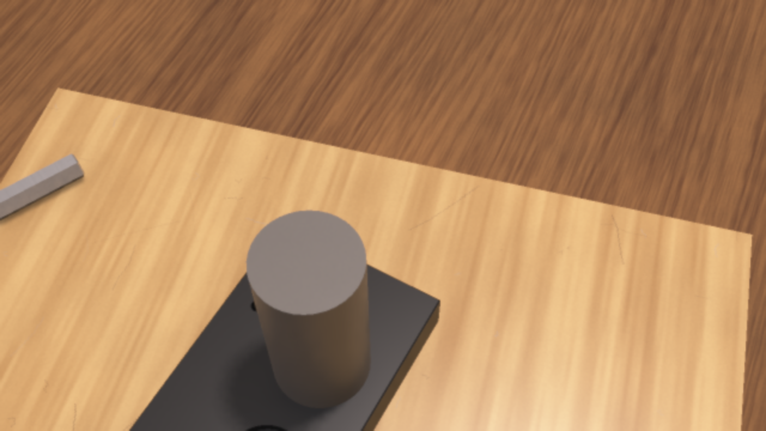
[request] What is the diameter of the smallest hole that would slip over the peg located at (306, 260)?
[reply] 2.9 cm.
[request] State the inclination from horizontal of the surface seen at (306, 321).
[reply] 90°.
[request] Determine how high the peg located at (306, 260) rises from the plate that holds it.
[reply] 6.1 cm.
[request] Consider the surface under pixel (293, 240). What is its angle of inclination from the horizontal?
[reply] 0°.
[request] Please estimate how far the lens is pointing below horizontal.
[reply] 57°.
